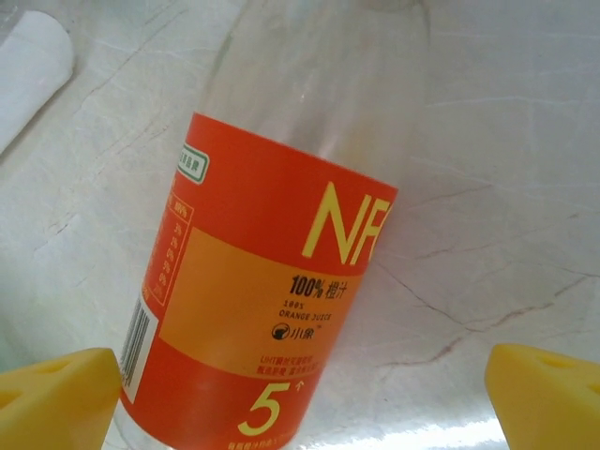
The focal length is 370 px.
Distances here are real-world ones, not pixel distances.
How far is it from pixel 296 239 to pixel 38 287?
16.8 centimetres

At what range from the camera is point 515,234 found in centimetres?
11.0

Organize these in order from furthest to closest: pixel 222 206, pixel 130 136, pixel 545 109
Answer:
pixel 130 136
pixel 545 109
pixel 222 206

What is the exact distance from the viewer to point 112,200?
164 millimetres

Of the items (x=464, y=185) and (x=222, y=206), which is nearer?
(x=222, y=206)

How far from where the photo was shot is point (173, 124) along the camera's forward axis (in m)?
0.151

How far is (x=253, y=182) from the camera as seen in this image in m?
0.081

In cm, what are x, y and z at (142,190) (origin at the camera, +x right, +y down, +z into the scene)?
(-6.6, -1.5, 15.8)

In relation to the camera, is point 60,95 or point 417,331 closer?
point 417,331

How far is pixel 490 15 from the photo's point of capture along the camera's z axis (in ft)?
0.358

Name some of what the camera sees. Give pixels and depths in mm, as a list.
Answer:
- marbled tabletop [506, 187]: 110 mm

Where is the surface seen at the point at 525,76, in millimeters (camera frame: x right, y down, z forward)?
(67, -44, 107)

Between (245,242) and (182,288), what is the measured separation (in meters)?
0.020

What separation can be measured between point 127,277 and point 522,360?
0.151 meters

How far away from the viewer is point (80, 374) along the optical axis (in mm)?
78

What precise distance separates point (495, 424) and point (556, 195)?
0.072m

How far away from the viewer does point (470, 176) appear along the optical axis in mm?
113

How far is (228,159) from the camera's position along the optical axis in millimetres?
82
